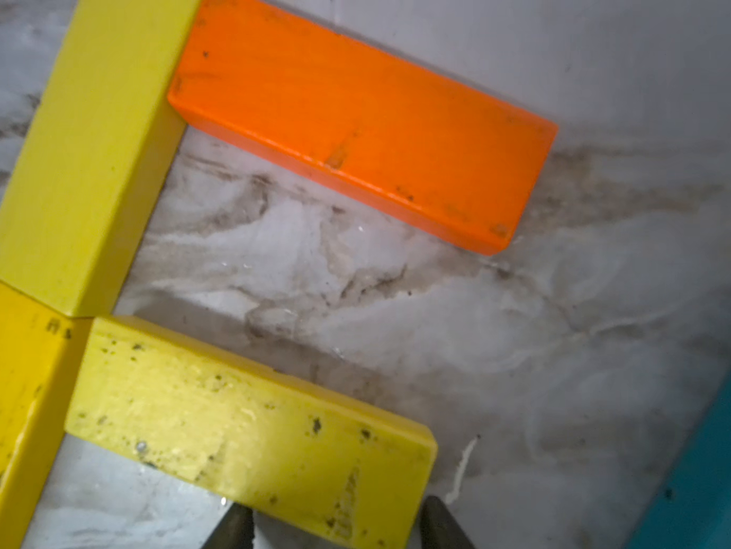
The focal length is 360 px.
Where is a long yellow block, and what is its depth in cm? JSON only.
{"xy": [247, 431], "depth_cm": 8.4}
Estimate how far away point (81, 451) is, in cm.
10.5
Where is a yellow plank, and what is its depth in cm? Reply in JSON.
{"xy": [106, 126], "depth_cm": 8.8}
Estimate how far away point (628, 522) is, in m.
0.09
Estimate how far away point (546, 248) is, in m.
0.09
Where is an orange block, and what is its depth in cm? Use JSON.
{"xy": [363, 122], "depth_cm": 8.4}
